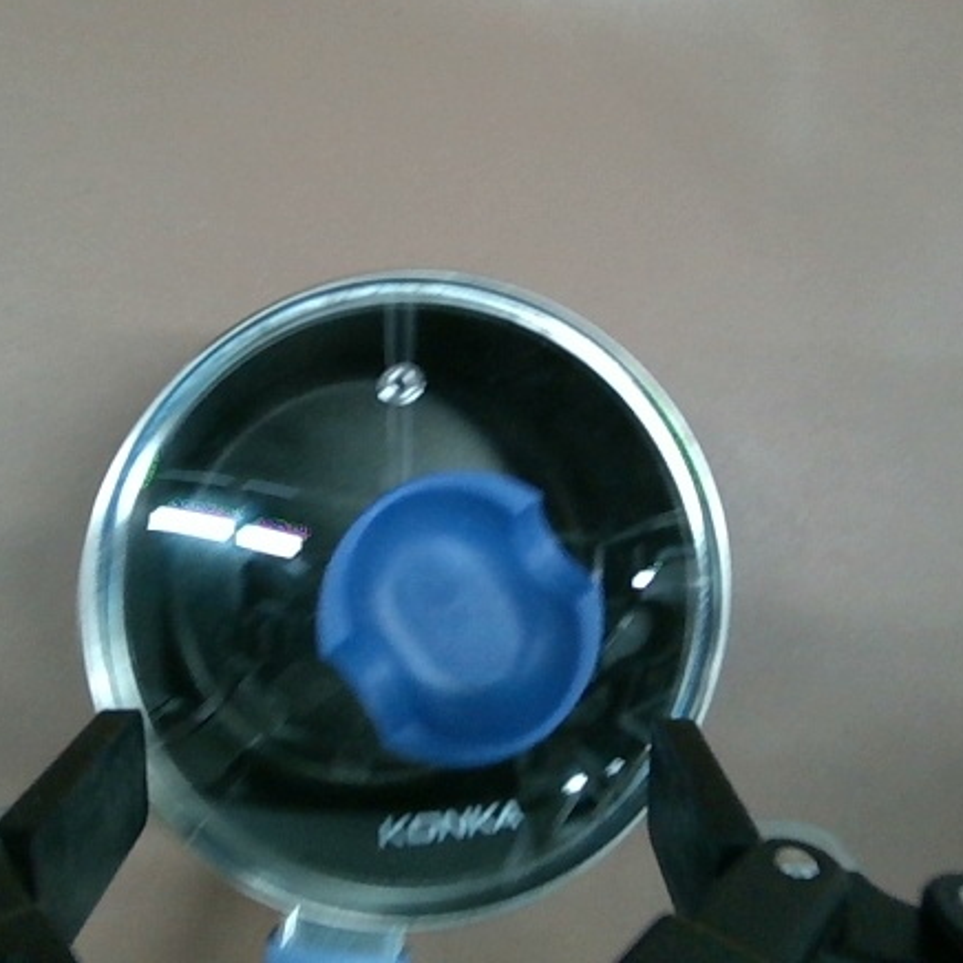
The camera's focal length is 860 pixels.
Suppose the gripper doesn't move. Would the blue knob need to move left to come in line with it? yep
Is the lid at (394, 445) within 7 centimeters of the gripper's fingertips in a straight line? nope
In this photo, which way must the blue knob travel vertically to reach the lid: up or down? up
